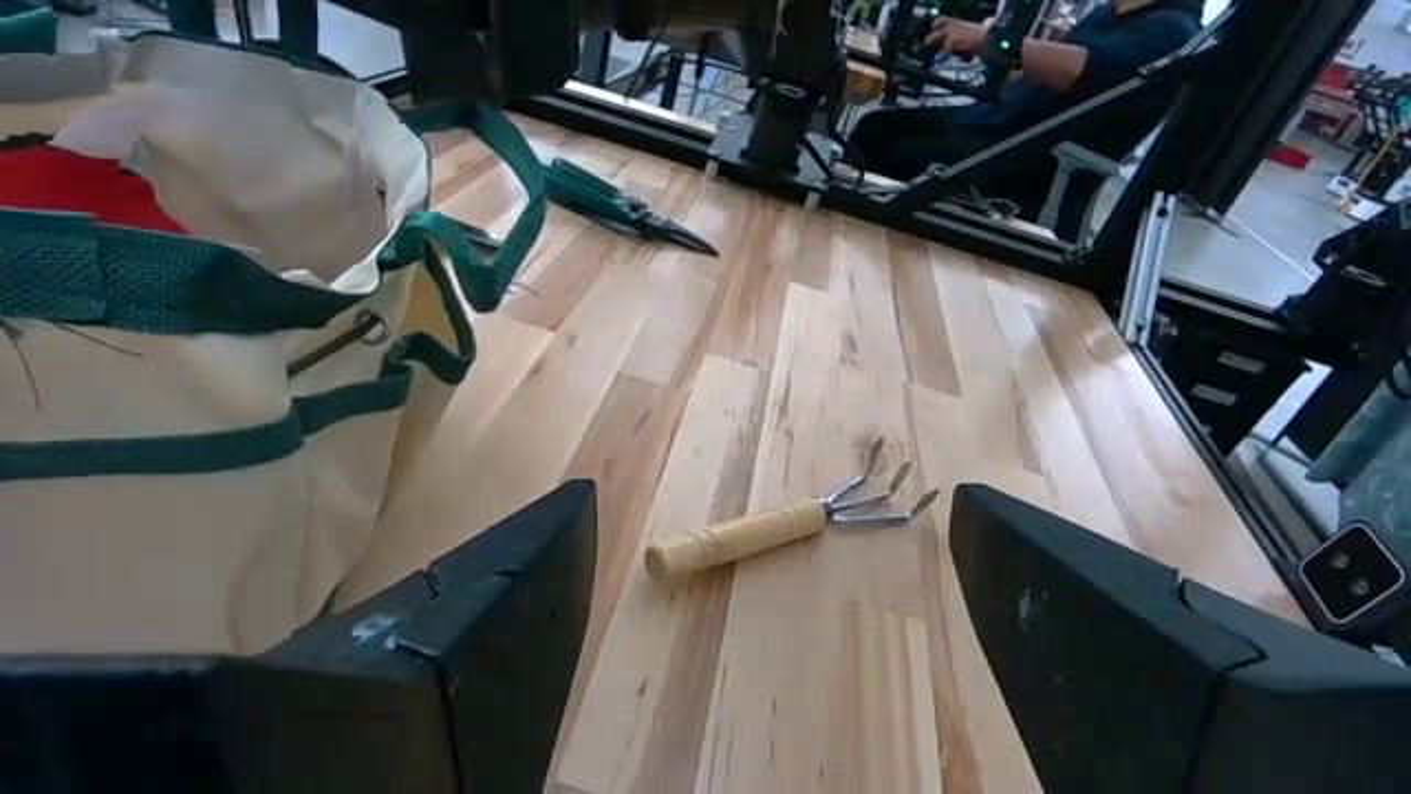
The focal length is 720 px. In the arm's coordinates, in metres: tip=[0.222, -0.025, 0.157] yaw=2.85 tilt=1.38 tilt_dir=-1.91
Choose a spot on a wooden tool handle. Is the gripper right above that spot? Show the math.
Wooden tool handle: pixel (746, 537)
Going straight down, the gripper lands: below the image
Error right in the image ≈ 0.044 m
Error up in the image ≈ 0.156 m
Image right, in the arm's axes = (cos(yaw), sin(yaw)) = (cos(2.85), sin(2.85)) = (-0.958, 0.287)
Image up, in the arm's axes = (-sin(yaw), cos(yaw)) = (-0.287, -0.958)
Move = error right * image right + error up * image up = 0.044 * (-0.958, 0.287) + 0.156 * (-0.287, -0.958) = (-0.087, -0.137) m
New position = tip + move = (0.222, -0.025) + (-0.087, -0.137) = (0.135, -0.162) m
Distance to move = sqrt((-0.087)^2 + (-0.137)^2) = 0.162 m
Lined up (within 0.02 m)? 0.162 >= 0.02, so no
